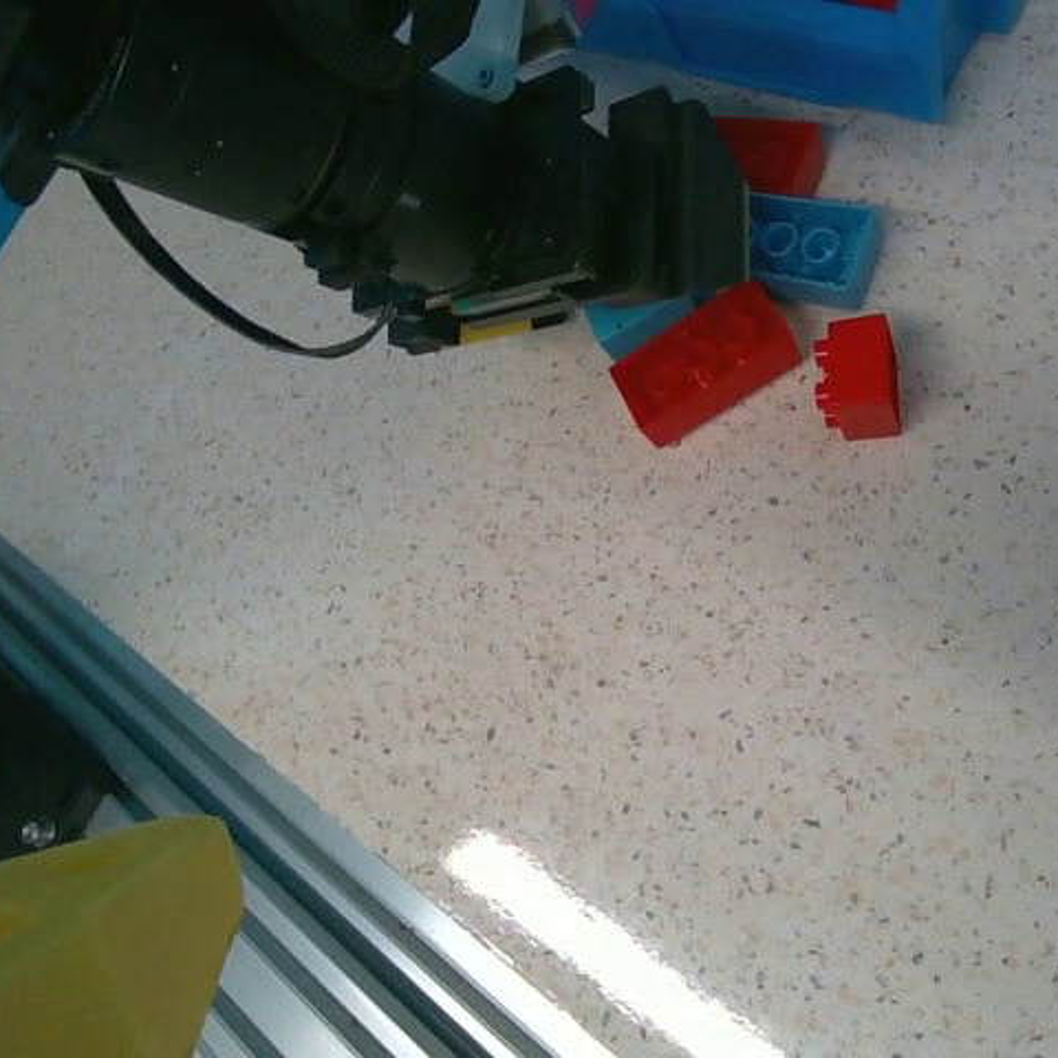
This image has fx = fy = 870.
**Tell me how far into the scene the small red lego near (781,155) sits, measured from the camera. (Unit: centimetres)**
32.8 cm.

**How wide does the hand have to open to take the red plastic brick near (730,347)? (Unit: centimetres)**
3.6 cm.

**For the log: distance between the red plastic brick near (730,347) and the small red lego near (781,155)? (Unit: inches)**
3.2 in.

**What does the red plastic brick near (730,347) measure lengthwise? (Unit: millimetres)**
63 mm.

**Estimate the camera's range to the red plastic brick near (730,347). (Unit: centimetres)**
31.0 cm.

